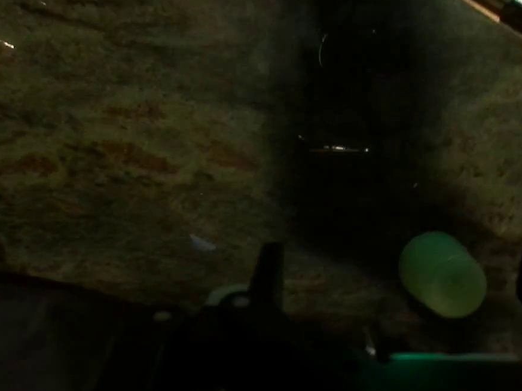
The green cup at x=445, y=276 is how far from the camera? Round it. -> About 0.40 m.
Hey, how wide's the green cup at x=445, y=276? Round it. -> About 0.07 m.
